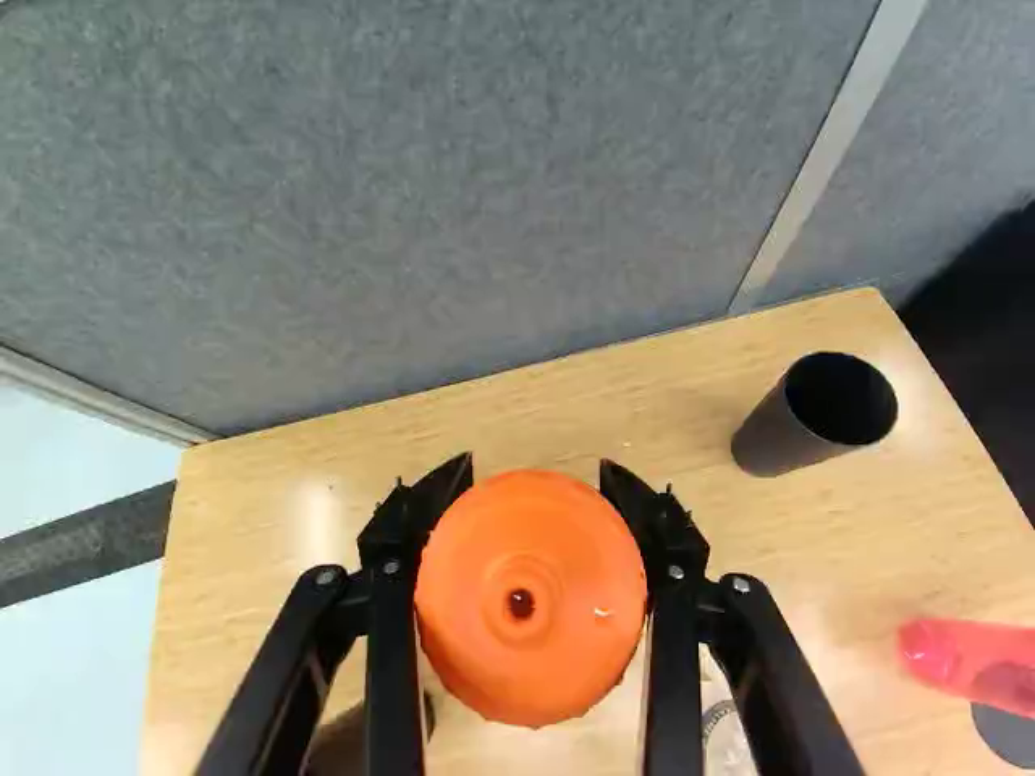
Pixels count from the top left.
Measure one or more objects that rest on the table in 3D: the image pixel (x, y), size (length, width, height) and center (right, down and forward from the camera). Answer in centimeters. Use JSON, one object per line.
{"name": "black cup", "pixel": [825, 406], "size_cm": [9.6, 8.9, 16.9], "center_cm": [29.2, 4.2, 39.8]}

